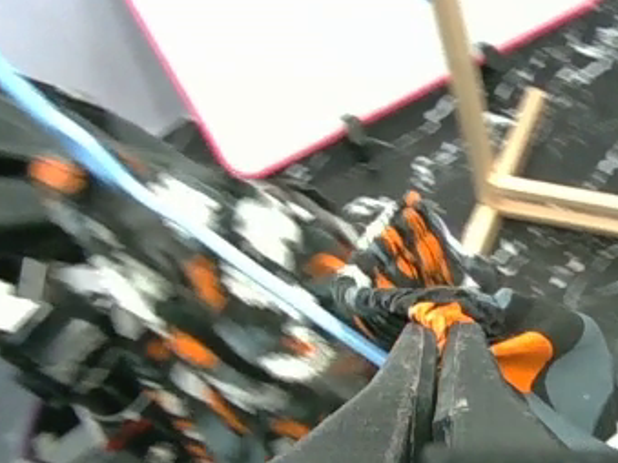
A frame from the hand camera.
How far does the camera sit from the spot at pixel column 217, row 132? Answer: 79.3cm.
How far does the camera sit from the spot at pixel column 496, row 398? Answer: 9.7cm.
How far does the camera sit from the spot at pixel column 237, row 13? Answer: 77.4cm.
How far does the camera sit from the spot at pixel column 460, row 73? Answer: 56.4cm.
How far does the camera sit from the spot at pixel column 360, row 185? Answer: 77.9cm.
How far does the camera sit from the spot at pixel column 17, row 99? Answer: 26.8cm.
